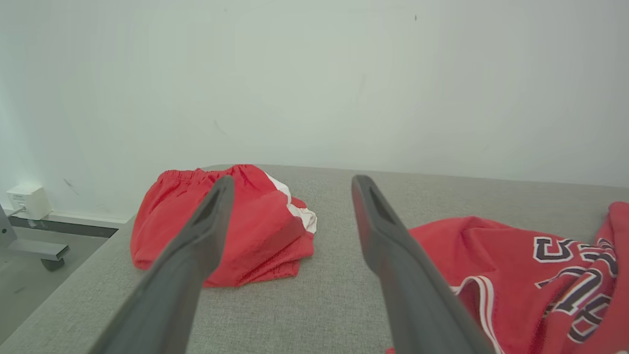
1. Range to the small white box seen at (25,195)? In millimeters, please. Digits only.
784
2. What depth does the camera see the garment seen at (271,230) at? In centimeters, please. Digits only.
26.8
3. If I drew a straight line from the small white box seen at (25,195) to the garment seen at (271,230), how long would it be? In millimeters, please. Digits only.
887
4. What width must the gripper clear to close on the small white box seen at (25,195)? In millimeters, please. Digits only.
100
